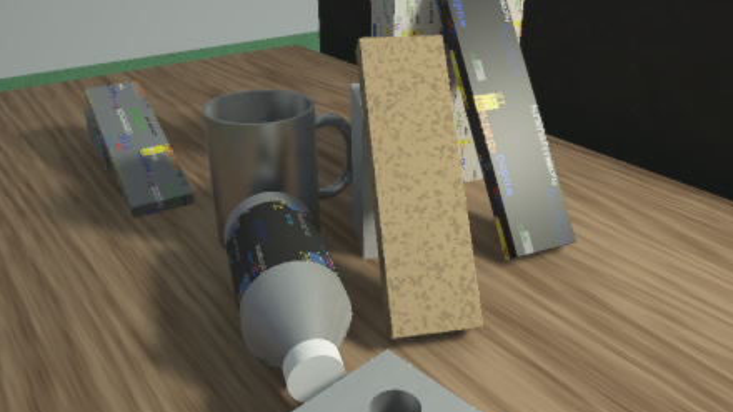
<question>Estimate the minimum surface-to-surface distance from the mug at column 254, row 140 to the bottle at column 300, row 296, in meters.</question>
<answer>0.014 meters.</answer>
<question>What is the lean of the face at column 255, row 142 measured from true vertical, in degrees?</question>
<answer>0°.</answer>
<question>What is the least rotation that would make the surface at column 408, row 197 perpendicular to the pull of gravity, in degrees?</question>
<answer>52°.</answer>
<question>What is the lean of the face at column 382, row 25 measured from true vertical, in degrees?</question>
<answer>0°.</answer>
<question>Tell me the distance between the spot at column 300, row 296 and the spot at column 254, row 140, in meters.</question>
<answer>0.140 meters.</answer>
